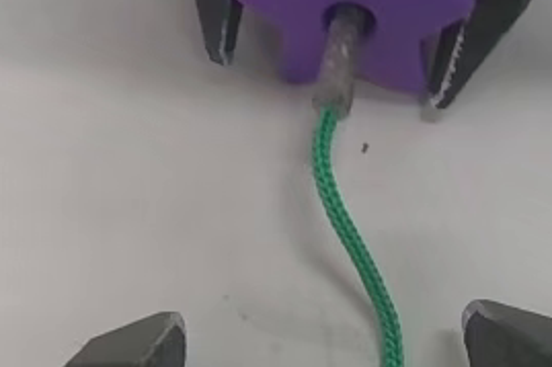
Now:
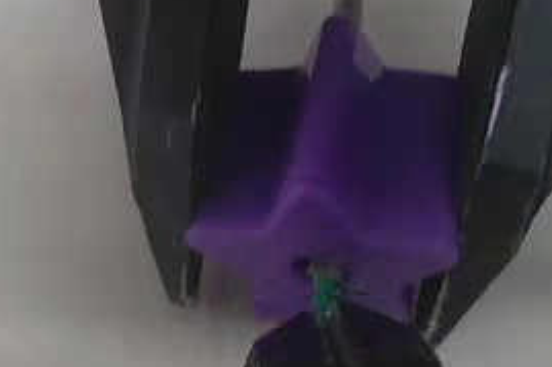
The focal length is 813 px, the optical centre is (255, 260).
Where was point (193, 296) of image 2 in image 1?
[230, 55]
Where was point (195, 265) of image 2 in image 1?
[235, 21]
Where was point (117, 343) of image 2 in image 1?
[155, 92]
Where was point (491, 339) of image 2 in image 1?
[489, 107]
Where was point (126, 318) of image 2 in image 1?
[163, 72]
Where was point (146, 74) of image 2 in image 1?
out of view
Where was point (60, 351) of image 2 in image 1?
[104, 96]
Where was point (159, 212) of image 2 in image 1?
out of view
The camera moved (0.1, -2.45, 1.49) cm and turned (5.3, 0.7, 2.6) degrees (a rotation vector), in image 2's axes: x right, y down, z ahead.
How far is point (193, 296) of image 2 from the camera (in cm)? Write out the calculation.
Match in image 1: (230, 55)
Lens distortion: small
Corrected for the turn = (230, 55) rotated by (-5.3, -0.7, -2.6) degrees = (213, 135)
Disparity in y = 135 - 296 = -161 px
Pixels from centre = 135 - 260 = -125 px
Depth = (focal length · move down - pixels from centre · move ahead) / disparity = (813 · (-2.45) - (-125) · 1.49) / (-161) = (-1991.85 - (-186.25)) / (-161) = -1805.6 / (-161) = 11.2 cm
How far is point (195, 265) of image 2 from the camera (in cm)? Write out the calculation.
Match in image 1: (235, 21)
Lens distortion: small
Corrected for the turn = (235, 21) rotated by (-5.3, -0.7, -2.6) degrees = (217, 102)
Disparity in y = 102 - 265 = -163 px
Pixels from centre = 102 - 260 = -158 px
Depth = (focal length · move down - pixels from centre · move ahead) / disparity = (813 · (-2.45) - (-158) · 1.49) / (-163) = (-1991.85 - (-235.42)) / (-163) = -1756.43 / (-163) = 10.8 cm
